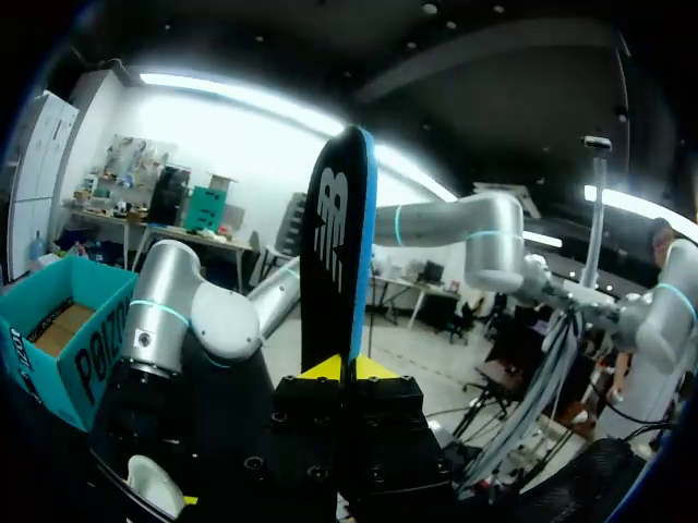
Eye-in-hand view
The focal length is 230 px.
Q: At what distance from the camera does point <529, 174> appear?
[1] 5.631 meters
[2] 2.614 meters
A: 2
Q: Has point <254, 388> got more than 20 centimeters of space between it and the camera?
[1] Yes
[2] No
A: 1
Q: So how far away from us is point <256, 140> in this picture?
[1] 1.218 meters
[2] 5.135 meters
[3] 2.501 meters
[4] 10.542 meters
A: 3
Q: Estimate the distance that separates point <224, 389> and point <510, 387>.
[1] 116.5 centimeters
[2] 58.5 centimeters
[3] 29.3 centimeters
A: 1
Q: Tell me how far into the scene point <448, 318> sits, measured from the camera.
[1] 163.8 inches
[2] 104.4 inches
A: 1
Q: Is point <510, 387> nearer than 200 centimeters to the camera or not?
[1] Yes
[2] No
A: 1
